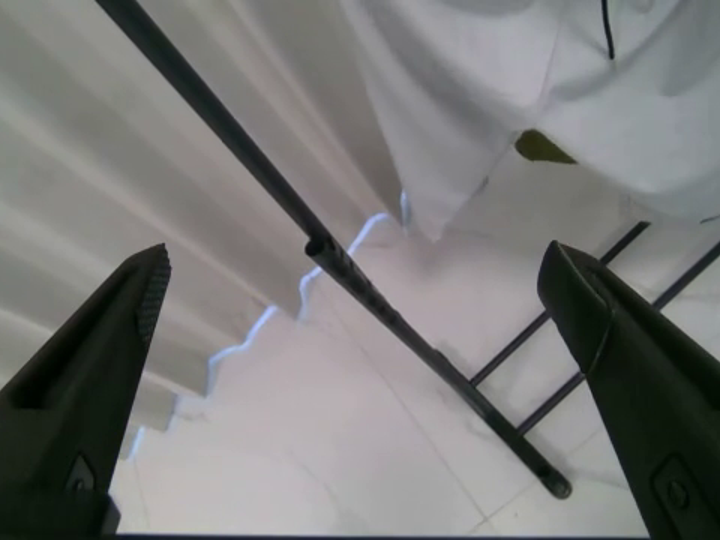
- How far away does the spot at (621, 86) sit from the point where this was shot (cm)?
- Estimated at 57.5 cm.
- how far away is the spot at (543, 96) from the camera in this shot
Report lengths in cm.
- 57.2 cm, roughly.
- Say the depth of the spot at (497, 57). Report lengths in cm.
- Around 55.6 cm.
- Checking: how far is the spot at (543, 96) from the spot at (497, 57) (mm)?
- roughly 71 mm
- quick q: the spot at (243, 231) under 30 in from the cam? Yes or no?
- No
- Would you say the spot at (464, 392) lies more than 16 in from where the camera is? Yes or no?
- Yes
